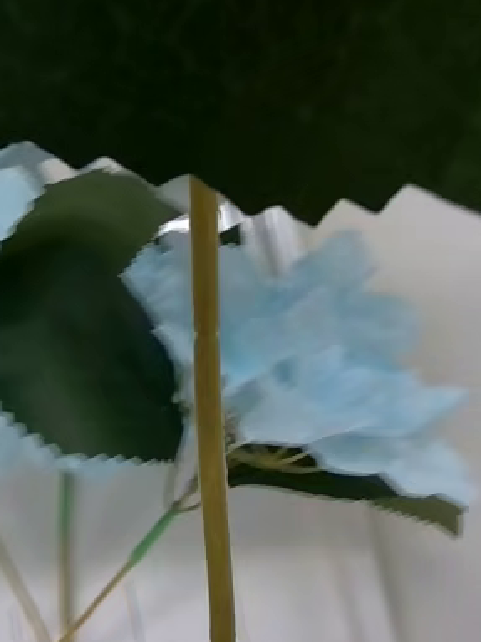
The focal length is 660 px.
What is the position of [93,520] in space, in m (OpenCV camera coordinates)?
(-0.077, 0.104, 0.336)

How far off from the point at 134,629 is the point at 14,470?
0.103 metres

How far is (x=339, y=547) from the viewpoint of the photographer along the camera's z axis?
0.341 m

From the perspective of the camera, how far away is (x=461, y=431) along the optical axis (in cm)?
35.7

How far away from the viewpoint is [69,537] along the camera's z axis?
13.15 inches

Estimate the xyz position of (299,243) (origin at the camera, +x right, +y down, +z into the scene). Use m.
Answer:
(0.030, -0.040, 0.347)

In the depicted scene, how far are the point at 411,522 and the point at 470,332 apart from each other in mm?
109

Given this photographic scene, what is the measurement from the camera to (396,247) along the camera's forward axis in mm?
375

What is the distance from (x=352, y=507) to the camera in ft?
1.140

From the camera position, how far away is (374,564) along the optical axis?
0.343 metres

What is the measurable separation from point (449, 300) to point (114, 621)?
0.814 ft

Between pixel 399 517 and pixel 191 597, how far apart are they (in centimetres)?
11.7

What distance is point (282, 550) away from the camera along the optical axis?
33.7cm

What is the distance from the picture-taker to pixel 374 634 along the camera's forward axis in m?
0.336

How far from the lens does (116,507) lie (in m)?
0.338

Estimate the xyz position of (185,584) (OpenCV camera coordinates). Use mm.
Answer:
(-28, 135, 332)

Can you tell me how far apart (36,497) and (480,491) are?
0.236 metres
